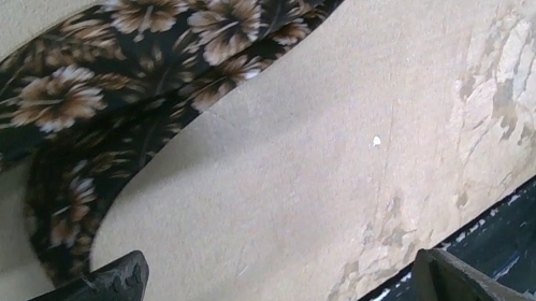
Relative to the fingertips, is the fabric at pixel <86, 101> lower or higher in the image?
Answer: higher
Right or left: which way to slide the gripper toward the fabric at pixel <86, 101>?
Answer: left
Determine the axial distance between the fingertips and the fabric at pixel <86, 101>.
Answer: about 3 cm
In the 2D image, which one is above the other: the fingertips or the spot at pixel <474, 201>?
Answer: the spot at pixel <474, 201>
